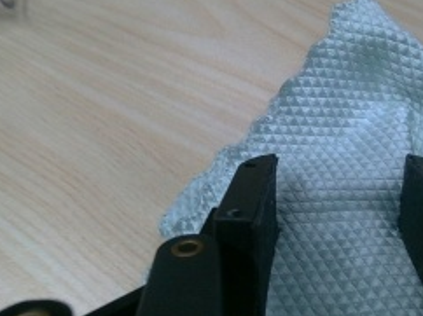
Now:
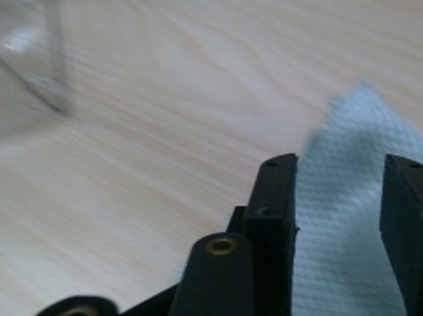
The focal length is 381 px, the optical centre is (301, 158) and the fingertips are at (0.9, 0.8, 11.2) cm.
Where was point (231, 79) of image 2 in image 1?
[196, 6]
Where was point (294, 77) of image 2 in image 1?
[264, 8]
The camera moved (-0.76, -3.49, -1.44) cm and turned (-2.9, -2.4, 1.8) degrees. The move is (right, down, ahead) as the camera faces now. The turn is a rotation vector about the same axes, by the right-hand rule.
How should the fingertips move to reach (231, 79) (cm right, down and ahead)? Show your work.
In image 1: (196, 6)
Lens distortion: small
Without the rotation = (196, 6) rotated by (2.9, 2.4, -1.8) degrees = (206, -12)
Parallax in y = -12 - 79 = -91 px
Pixels from centre = -12 - 158 = -170 px
Depth = (focal length × move down - pixels from centre × move ahead) / parallax = (381 × (-3.49) - (-170) × (-1.44)) / (-91) = (-1329.69 - 244.8) / (-91) = -1574.49 / (-91) = 17.3 cm
Right of the camera = (x - centre x) × depth / focal length = (231 - 301) × 17.3 / 381 = -3.2 cm
Down from the camera = (y - centre y) × depth / focal length = (79 - 158) × 17.3 / 381 = -3.6 cm
Offset = (right, down, depth) - fingertips = (-3.2, -3.6, 17.3) - (0.9, 0.8, 11.2) = (-4.1, -4.4, 6.1) cm
Is that point where the fingertips would close? no
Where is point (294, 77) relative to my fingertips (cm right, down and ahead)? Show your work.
In image 1: (264, 8)
Lens distortion: small
Without the rotation = (264, 8) rotated by (2.9, 2.4, -1.8) degrees = (274, -13)
Parallax in y = -13 - 77 = -90 px
Pixels from centre = -13 - 158 = -171 px
Depth = (focal length × move down - pixels from centre × move ahead) / parallax = (381 × (-3.49) - (-171) × (-1.44)) / (-90) = (-1329.69 - 246.24) / (-90) = -1575.93 / (-90) = 17.5 cm
Right of the camera = (x - centre x) × depth / focal length = (294 - 301) × 17.5 / 381 = -0.3 cm
Down from the camera = (y - centre y) × depth / focal length = (77 - 158) × 17.5 / 381 = -3.7 cm
Offset = (right, down, depth) - fingertips = (-0.3, -3.7, 17.5) - (0.9, 0.8, 11.2) = (-1.2, -4.5, 6.3) cm
Is that point where the fingertips would close? no
